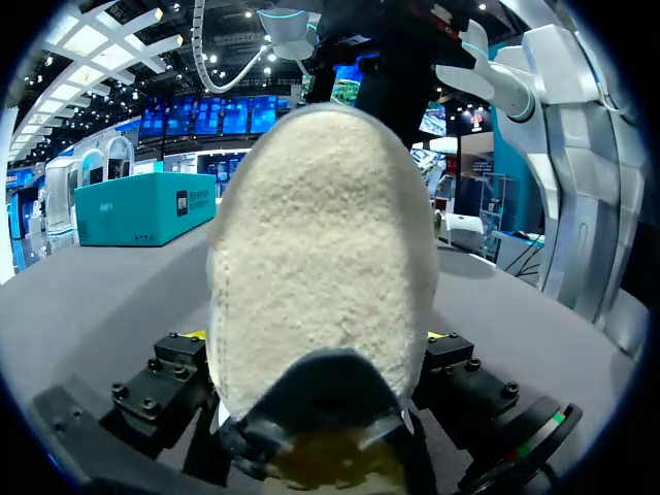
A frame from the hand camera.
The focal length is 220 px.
Query: Need depth of point 269,69 from the camera. (Unit: m)
Result: 4.3
Query: Could you estimate how far point 243,110 is from the camera? (Unit: m)
Result: 4.7
Query: Report the depth value at point 188,97. (Unit: m)
Result: 4.0
